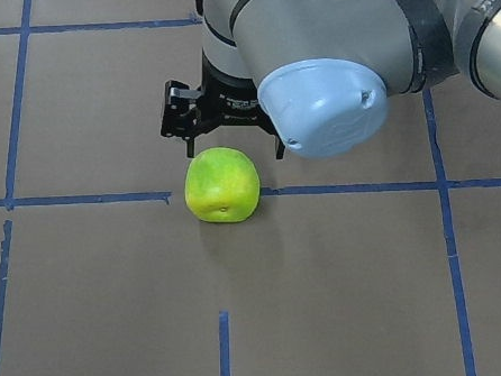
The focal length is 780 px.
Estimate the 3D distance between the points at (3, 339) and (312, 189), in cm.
37.3
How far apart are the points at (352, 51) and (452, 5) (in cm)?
7.4
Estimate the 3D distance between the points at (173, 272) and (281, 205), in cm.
14.1
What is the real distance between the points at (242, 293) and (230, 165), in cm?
13.7
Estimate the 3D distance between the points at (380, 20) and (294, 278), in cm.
38.1
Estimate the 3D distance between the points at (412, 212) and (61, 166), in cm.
40.1
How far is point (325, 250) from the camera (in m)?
0.85
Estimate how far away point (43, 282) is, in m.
0.85
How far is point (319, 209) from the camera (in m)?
0.87
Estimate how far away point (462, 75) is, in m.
0.53
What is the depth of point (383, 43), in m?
0.51
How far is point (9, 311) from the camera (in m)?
0.84
